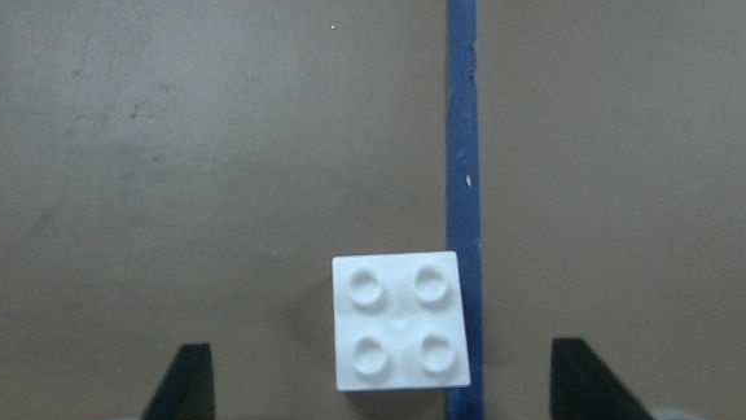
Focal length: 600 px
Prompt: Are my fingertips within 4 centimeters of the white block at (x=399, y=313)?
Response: yes

